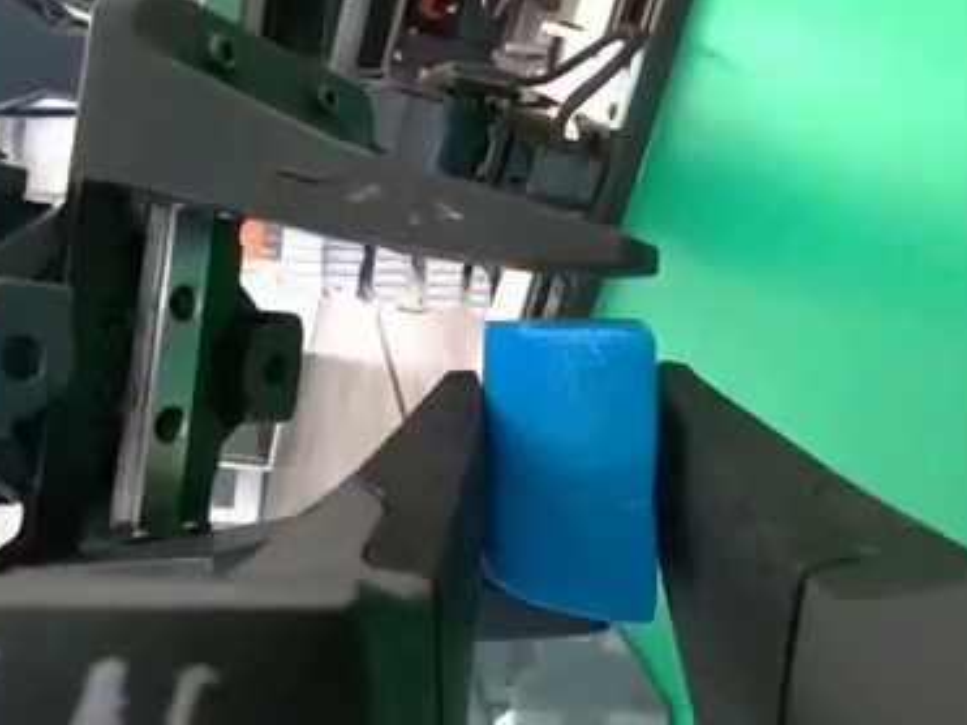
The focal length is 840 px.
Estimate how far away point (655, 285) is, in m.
0.460
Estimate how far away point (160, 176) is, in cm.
11.5
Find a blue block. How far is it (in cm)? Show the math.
Position in the image: (572, 369)
Edge pixels: (570, 322), (570, 611)
Span in pixels = 611 - 322 = 289 px
Physical span: about 3.1 cm
Depth = focal length * physical span / span in pixels = 840 * 3.1 / 289 = 9.0 cm
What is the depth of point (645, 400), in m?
0.090
